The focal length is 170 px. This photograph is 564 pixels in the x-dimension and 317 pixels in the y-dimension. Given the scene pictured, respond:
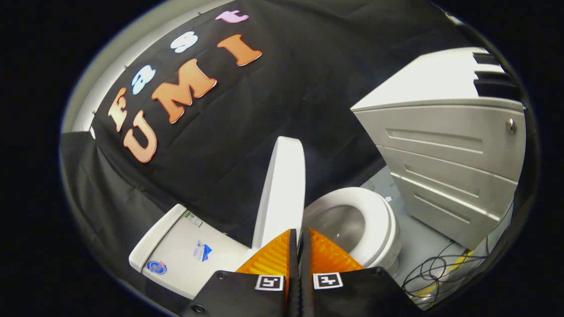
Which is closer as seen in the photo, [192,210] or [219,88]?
[219,88]

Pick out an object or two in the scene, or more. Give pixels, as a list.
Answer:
- open bowl (342,225)
- tank (183,253)
- white cabinet (450,147)
- seat (377,217)

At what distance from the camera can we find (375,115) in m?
0.31

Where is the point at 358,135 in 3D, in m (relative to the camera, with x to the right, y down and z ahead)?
(0.542, -0.195, 1.076)

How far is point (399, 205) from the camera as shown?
2.118 ft

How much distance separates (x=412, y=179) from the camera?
0.35 metres

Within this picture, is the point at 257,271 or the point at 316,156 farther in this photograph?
the point at 316,156

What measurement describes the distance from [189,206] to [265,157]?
2.358 ft

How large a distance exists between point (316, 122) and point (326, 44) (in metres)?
0.67

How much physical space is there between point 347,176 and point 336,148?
0.28 metres

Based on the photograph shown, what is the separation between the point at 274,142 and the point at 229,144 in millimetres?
275

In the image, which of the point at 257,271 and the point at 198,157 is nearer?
the point at 257,271

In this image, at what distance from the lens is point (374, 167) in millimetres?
1145

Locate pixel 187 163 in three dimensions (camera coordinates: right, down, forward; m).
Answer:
(-0.615, 0.028, 0.952)

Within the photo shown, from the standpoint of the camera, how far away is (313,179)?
1125mm

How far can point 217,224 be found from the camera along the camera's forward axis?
1125mm

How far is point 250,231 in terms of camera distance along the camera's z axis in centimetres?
120.6

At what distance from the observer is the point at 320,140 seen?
1053mm
